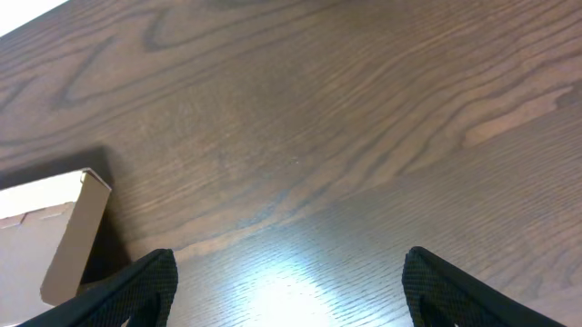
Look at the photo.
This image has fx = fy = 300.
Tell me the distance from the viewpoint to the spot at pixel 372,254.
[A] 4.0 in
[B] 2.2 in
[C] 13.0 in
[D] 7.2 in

C

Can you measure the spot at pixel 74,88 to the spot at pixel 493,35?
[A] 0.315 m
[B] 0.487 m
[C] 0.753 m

B

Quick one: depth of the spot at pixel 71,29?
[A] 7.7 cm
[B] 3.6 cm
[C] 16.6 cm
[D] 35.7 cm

D

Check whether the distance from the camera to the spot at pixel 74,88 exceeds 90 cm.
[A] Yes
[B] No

B

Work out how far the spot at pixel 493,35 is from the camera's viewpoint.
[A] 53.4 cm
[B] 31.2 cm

B

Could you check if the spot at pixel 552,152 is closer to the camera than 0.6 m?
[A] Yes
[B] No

A

